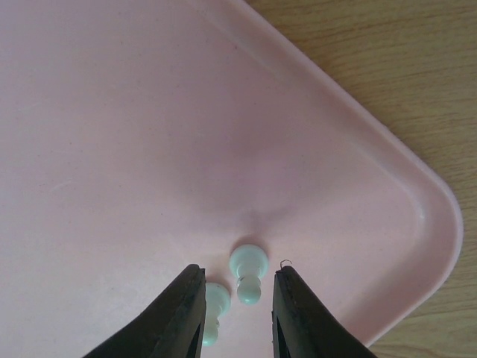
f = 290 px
Question: Where's the pink tray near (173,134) relative to you, gripper frame, all three ways?
Answer: left 25 millimetres, up 40 millimetres, forward 30 millimetres

Question: Along the gripper's pointing direction, would the white pawn near (249,260) lie beyond a 30 millimetres advance?
Answer: no

Question: Estimate the left/right move needed to align the gripper with the white pawn near (249,260).
Answer: right 3 millimetres

